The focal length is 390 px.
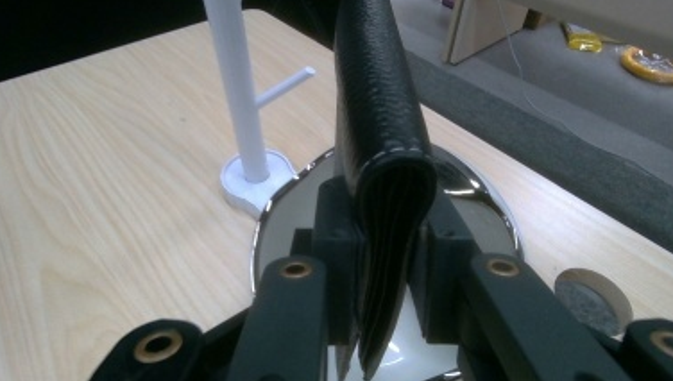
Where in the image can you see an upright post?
(230, 65)

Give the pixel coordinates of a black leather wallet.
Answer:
(374, 101)

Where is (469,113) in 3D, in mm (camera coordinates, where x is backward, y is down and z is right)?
(-1489, -298, 516)

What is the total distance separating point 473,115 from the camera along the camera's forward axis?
1478 millimetres

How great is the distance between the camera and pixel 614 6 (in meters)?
1.164

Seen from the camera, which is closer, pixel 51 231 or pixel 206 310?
pixel 206 310

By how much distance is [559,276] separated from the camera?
0.281 m

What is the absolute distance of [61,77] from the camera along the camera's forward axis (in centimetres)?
43.9

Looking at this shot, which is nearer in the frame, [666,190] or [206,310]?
[206,310]

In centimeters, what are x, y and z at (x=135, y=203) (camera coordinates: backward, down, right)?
(-31.7, 1.0, -16.3)

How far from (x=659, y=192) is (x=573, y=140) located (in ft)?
1.003

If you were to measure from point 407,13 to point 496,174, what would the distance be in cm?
198.9

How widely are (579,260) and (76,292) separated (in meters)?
0.357

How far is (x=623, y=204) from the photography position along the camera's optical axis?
1198mm

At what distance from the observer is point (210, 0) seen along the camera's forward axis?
0.214 meters

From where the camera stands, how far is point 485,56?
70.08 inches

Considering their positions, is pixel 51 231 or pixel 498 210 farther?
pixel 51 231

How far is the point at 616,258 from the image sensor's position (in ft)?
0.951

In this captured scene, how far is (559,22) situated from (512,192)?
7.190 feet
